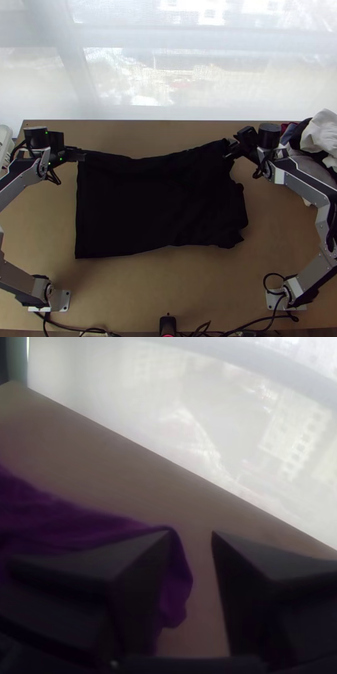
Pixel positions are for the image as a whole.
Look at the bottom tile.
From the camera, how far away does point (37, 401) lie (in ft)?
1.34

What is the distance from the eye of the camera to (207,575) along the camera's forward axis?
21.5 cm

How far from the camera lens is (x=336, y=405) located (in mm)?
277

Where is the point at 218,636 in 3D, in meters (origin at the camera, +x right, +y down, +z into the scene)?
(0.043, 0.127, 0.174)

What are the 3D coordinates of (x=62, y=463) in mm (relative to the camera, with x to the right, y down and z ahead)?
(-161, -58, 291)

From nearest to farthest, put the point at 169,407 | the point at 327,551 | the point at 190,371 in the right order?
the point at 327,551 → the point at 190,371 → the point at 169,407

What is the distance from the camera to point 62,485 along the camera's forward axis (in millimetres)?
265

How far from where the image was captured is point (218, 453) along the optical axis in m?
0.50

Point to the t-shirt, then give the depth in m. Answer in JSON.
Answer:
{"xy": [17, 506], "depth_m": 0.226}

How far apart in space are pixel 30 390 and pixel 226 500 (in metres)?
0.59

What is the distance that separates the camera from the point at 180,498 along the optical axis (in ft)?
0.91

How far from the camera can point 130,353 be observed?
46.0 cm

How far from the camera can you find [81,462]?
29.7cm

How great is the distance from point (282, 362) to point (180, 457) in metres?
0.36

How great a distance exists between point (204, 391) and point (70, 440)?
30.2 cm

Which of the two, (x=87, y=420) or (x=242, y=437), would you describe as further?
(x=242, y=437)

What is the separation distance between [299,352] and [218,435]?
10.60 inches
